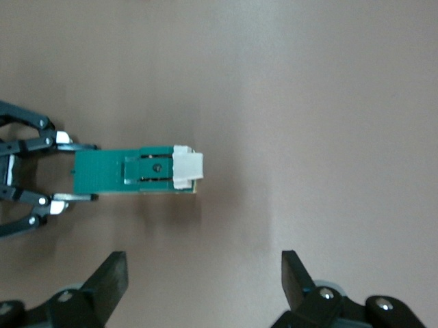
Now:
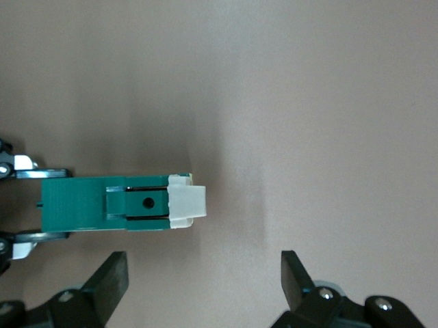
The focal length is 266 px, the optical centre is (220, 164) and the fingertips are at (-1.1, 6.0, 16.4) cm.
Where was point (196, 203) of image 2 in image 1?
[195, 167]
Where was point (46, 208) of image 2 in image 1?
[78, 174]
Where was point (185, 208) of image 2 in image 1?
[186, 171]
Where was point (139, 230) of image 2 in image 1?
[150, 191]
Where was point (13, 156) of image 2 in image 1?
[55, 132]
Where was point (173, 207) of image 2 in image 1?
[176, 170]
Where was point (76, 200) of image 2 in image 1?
[101, 167]
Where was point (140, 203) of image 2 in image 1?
[150, 168]
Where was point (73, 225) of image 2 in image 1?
[97, 187]
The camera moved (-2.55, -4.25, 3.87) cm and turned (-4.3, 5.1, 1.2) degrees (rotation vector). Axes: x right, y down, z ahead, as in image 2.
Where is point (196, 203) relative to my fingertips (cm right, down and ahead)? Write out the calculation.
Same point in image 1: (195, 167)
Lens distortion: small
Without the rotation = (195, 167) rotated by (4.3, -5.1, -1.2) degrees = (171, 148)
Shift in y = 148 - 203 = -55 px
Pixels from centre = 148 - 164 = -16 px
Depth = (focal length * move down - pixels from centre * move ahead) / shift = (266 * (-4.25) - (-16) * 3.87) / (-55) = (-1130.5 - (-61.92)) / (-55) = -1068.58 / (-55) = 19.4 cm
Right of the camera = (x - centre x) * depth / focal length = (196 - 220) * 19.4 / 266 = -1.8 cm
Down from the camera = (y - centre y) * depth / focal length = (203 - 164) * 19.4 / 266 = 2.8 cm
Offset = (right, down, depth) - fingertips = (-1.8, 2.8, 19.4) - (-1.1, 6.0, 16.4) = (-0.7, -3.2, 3.0) cm
Between the fingers? no
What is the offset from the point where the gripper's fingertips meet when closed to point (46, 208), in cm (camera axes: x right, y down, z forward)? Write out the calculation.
Same point in image 1: (78, 174)
Lens distortion: small
Without the rotation = (78, 174) rotated by (4.3, -5.1, -1.2) degrees = (46, 157)
Shift in y = 157 - 208 = -51 px
Pixels from centre = 157 - 164 = -7 px
Depth = (focal length * move down - pixels from centre * move ahead) / shift = (266 * (-4.25) - (-7) * 3.87) / (-51) = (-1130.5 - (-27.09)) / (-51) = -1103.41 / (-51) = 21.6 cm
Right of the camera ~ -14.3 cm
Down from the camera ~ 3.6 cm
Offset = (right, down, depth) - fingertips = (-14.3, 3.6, 21.6) - (-1.1, 6.0, 16.4) = (-13.2, -2.4, 5.2) cm
Between the fingers? no
